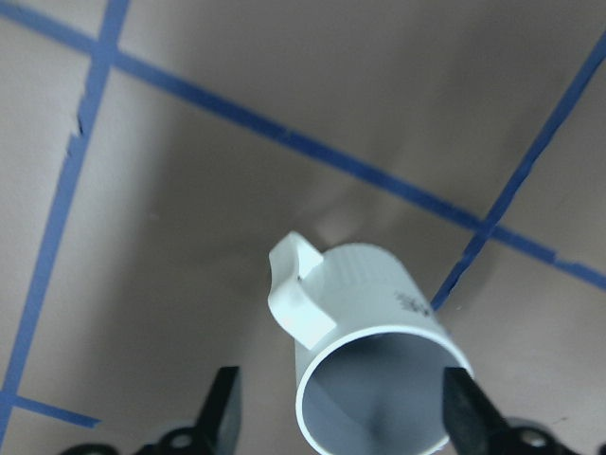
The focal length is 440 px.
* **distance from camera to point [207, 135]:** 24.4 centimetres
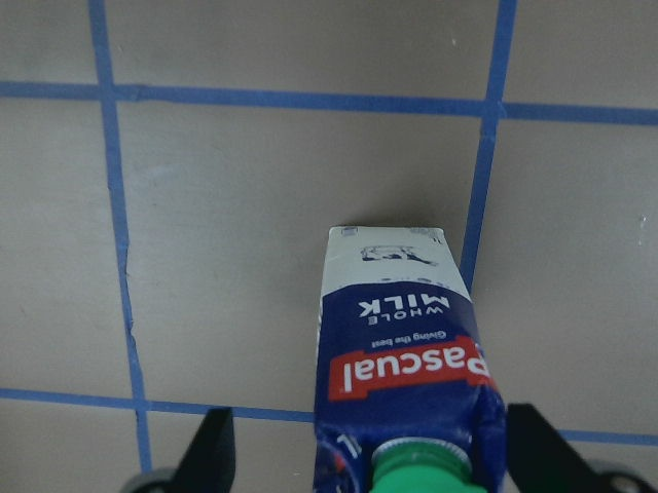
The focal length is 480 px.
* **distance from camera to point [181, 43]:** 28.3 centimetres
